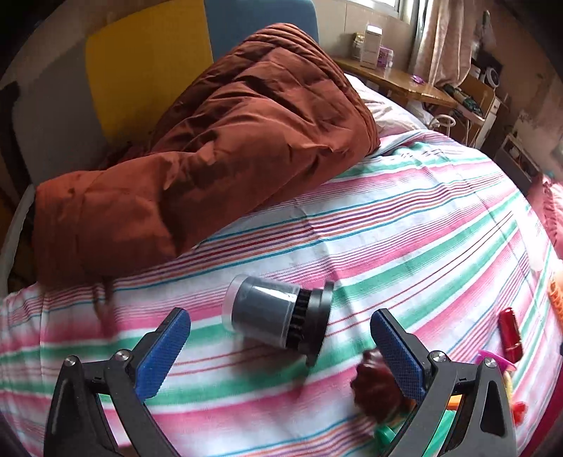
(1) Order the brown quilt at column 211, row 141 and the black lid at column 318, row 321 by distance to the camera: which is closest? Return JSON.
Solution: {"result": "black lid"}
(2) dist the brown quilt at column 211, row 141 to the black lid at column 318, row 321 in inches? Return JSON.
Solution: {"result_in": 6.9}
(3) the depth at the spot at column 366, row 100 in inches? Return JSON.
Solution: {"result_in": 13.7}
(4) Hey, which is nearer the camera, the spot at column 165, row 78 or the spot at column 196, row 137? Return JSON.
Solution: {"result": "spot at column 196, row 137"}
